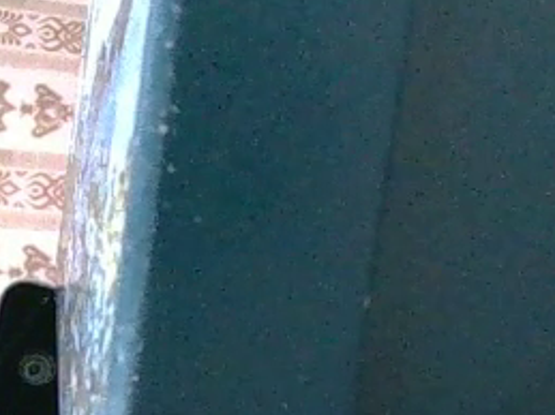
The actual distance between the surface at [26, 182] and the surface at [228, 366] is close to 71.2 cm.
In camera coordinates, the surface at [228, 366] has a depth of 5.2 cm.
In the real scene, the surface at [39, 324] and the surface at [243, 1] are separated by 16.0 cm, point to point.
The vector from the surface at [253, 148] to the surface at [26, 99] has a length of 73.4 cm.
